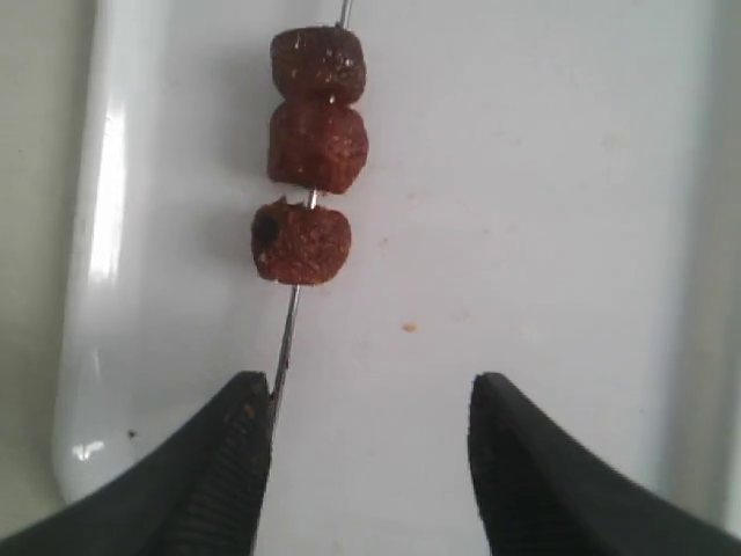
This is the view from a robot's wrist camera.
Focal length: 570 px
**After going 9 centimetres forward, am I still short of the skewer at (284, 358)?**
No

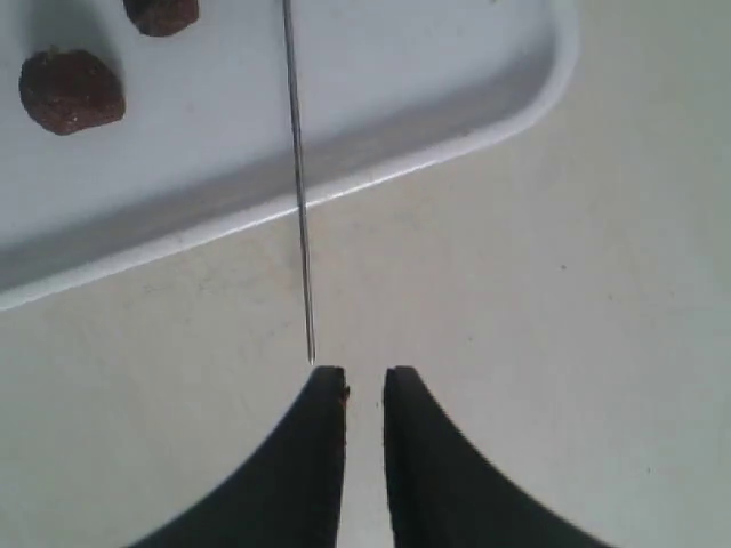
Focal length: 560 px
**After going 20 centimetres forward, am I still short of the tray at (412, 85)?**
No

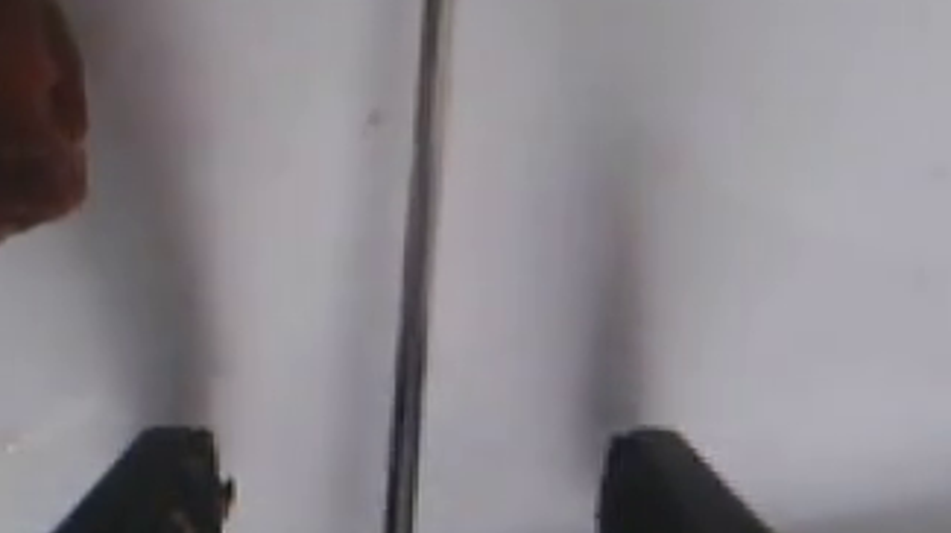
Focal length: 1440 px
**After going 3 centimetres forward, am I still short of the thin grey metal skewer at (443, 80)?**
No

